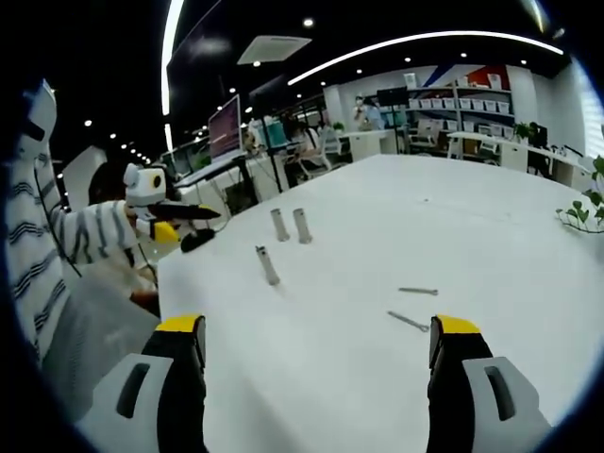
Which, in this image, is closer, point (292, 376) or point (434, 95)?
point (292, 376)

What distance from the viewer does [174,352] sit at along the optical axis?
6.0cm

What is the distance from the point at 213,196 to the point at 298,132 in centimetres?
119.5

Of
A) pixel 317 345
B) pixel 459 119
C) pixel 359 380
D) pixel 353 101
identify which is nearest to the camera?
pixel 359 380

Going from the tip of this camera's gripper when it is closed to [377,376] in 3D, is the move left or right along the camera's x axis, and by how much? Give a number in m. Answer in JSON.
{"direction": "right", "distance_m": 0.057}

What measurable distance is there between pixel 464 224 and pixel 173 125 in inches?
225.41

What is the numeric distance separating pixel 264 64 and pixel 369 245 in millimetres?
4552

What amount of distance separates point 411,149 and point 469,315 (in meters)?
4.714

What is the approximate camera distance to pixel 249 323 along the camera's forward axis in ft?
0.758

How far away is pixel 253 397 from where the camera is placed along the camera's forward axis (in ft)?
0.455

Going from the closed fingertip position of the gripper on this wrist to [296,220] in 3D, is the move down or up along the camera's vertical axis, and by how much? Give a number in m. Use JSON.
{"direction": "up", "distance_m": 0.080}

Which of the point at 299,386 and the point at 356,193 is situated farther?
the point at 356,193

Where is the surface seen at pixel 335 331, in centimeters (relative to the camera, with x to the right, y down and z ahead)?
(2.6, 11.1, 20.0)

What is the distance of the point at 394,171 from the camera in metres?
0.697

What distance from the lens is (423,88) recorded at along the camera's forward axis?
3.458m

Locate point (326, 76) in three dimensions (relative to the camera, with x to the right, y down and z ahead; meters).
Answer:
(0.431, -4.611, 4.702)

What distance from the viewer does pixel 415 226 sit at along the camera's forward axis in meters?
0.343

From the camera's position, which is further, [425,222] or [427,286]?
[425,222]

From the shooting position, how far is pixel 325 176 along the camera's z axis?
2.617 feet

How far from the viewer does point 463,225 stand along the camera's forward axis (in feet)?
1.007

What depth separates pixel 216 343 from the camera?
204 millimetres

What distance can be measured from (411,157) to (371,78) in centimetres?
528.1

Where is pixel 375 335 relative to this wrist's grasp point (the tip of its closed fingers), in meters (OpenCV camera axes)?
(0.063, 0.049, 0.057)

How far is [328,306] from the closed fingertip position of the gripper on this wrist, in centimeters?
11.6

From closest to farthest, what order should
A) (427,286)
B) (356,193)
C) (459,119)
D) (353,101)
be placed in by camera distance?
(427,286), (356,193), (459,119), (353,101)

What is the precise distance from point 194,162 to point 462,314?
18.455 ft

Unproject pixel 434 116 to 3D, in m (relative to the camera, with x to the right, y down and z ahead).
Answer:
(2.995, -2.780, 3.613)
